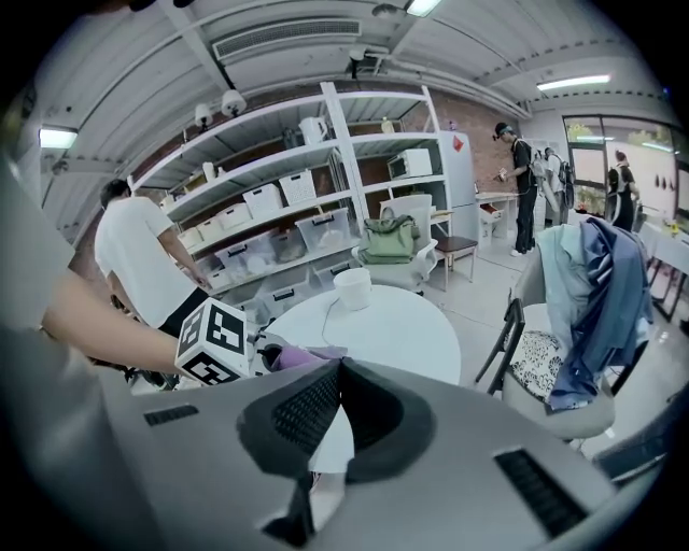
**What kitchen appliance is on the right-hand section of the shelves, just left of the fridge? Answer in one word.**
Microwave

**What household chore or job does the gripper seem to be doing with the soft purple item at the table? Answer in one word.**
Folding

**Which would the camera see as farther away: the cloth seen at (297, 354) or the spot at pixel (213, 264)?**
the spot at pixel (213, 264)

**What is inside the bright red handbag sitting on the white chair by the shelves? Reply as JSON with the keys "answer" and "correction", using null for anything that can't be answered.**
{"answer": null, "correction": "The bag on the white chair is green, not bright red, and its contents can't be seen."}

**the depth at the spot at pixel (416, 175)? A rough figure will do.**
4 feet

